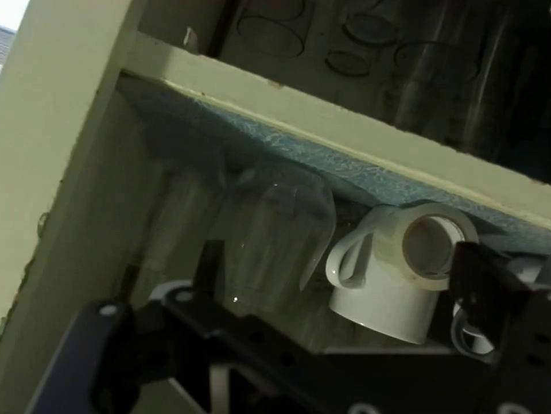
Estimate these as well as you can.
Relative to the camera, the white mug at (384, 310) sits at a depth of 13 inches.
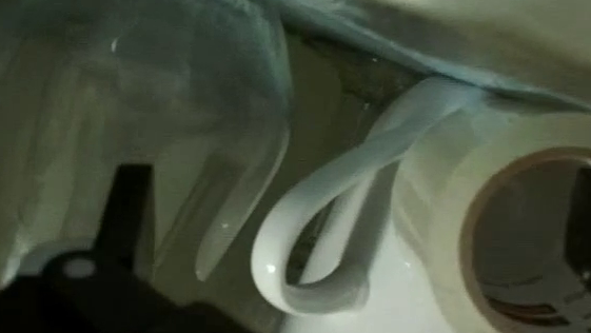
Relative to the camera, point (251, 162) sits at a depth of 8 inches.
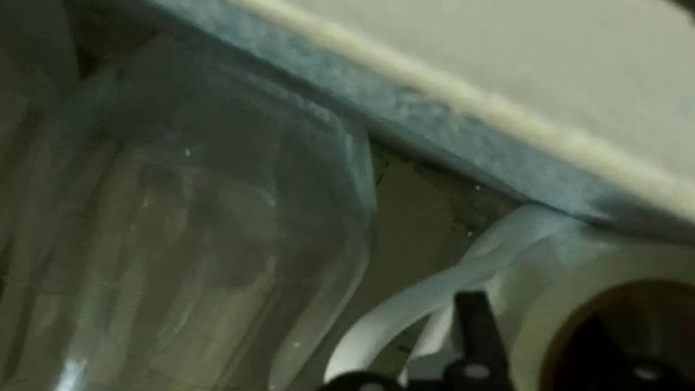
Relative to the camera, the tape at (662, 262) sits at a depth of 5 inches.
